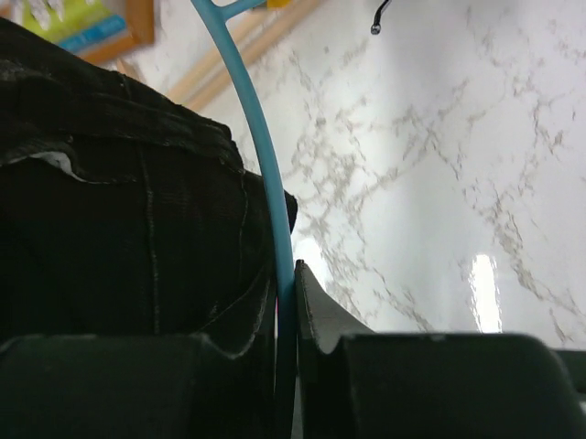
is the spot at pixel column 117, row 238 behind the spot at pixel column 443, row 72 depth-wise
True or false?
False.
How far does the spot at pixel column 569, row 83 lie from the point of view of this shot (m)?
0.297 m.
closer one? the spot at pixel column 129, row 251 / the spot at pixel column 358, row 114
The spot at pixel column 129, row 251.
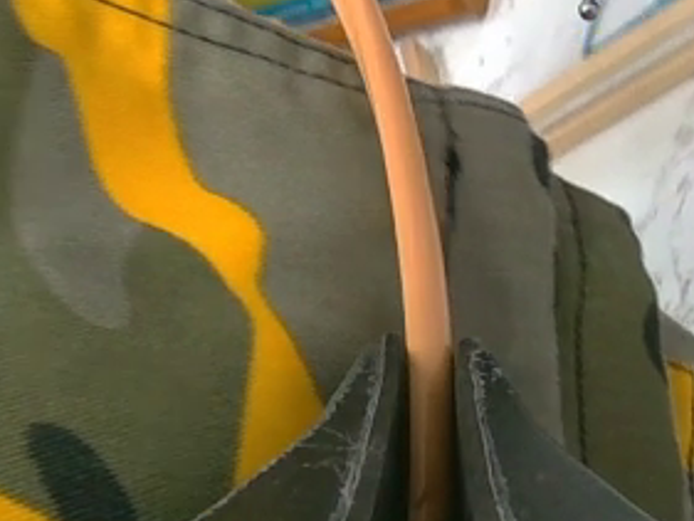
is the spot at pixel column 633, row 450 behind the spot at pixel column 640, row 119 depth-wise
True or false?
False.
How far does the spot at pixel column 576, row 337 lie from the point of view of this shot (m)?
0.175 m.
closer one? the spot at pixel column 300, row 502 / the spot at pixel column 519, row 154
The spot at pixel column 300, row 502.
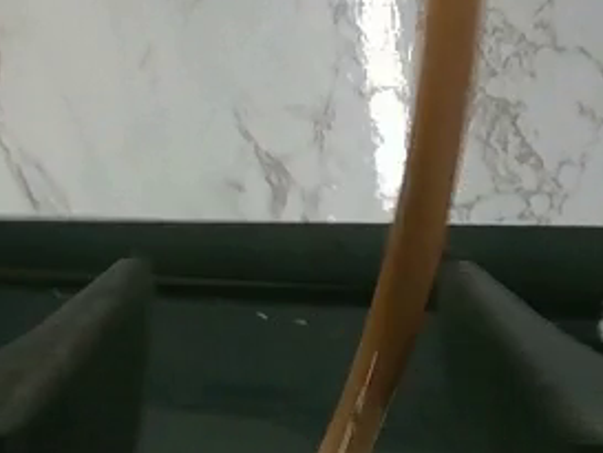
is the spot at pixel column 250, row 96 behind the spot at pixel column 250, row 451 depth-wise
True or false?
False.
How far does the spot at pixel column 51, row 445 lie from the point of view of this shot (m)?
0.093 m.
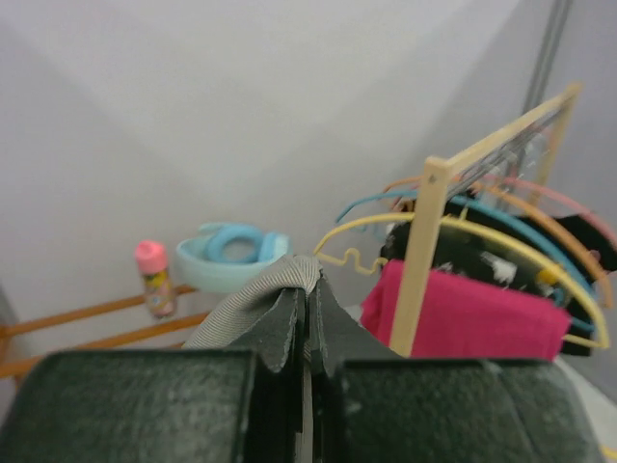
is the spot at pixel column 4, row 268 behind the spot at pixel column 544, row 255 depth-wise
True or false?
True.
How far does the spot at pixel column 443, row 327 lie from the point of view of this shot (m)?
0.535 m.
